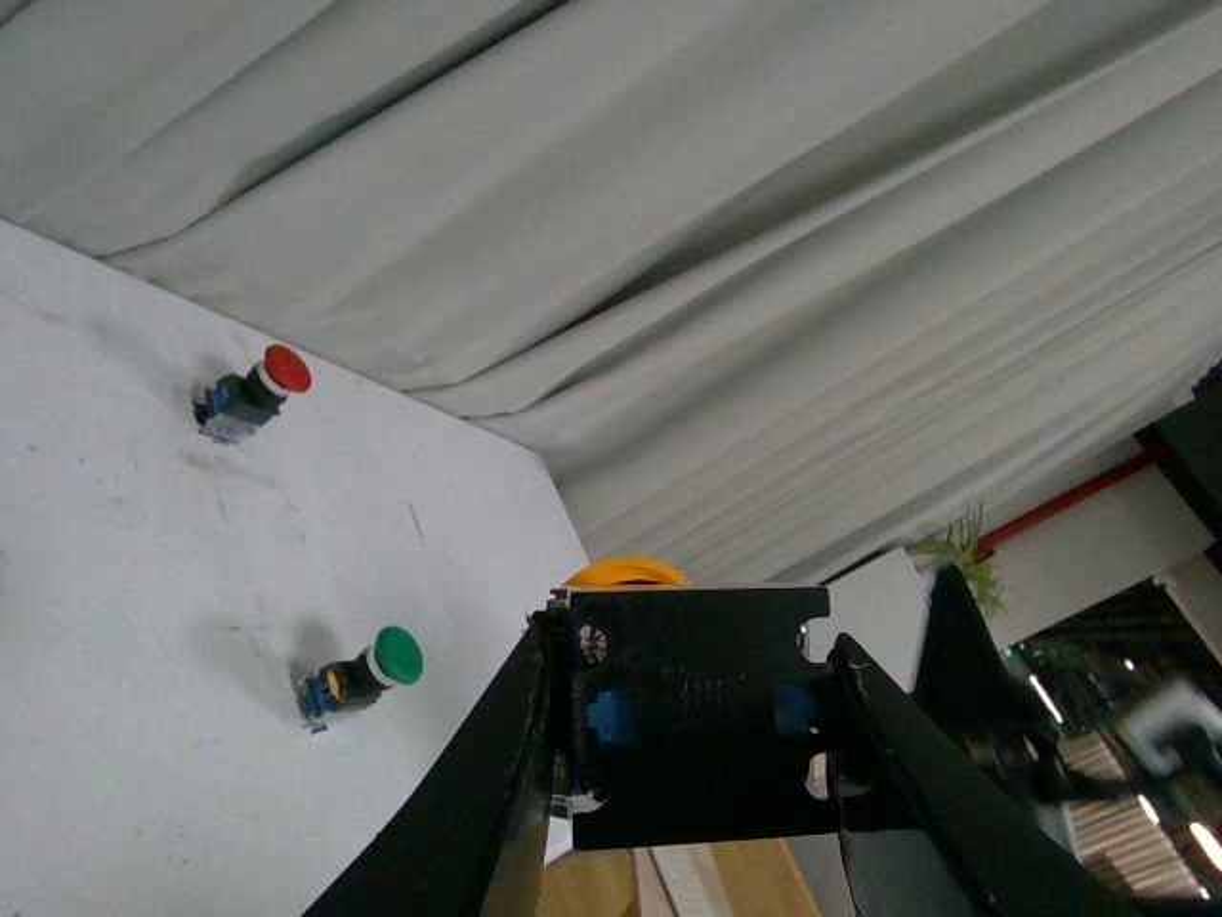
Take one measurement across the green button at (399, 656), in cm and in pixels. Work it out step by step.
Real size ~ 3.3 cm
Endpoints: (399, 627), (399, 681)
Size in pixels = 681 - 627 = 54 px
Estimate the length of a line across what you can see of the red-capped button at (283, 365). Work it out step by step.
Real size ~ 3.5 cm
Endpoints: (267, 349), (306, 388)
Size in pixels = sqrt((306 - 267)**2 + (388 - 349)**2) = 55 px
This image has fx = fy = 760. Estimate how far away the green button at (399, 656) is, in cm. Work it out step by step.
Distance from the camera = focal length * real size / size in pixels = 760 * 3.3 / 54 = 46.4 cm
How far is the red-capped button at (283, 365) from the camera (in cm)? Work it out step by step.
Distance from the camera = focal length * real size / size in pixels = 760 * 3.5 / 55 = 48.4 cm
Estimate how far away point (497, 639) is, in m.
0.722
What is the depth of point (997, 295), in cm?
104.3
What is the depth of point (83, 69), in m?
0.376
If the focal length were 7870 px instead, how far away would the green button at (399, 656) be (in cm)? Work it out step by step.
Distance from the camera = focal length * real size / size in pixels = 7870 * 3.3 / 54 = 480.9 cm
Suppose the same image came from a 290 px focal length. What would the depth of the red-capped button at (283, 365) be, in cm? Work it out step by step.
Distance from the camera = focal length * real size / size in pixels = 290 * 3.5 / 55 = 18.5 cm
